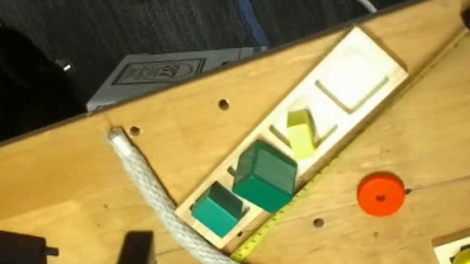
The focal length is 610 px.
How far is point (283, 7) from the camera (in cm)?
128.8
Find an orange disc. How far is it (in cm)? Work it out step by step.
Pixel: (380, 190)
Endpoints: (357, 194), (405, 194)
Span in the image = 405 - 357 = 48 px
Actual span: about 3.7 cm
Distance from the camera = focal length * actual span / span in the image = 610 * 3.7 / 48 = 47.0 cm
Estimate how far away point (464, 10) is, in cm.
42.0
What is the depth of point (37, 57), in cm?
143.9
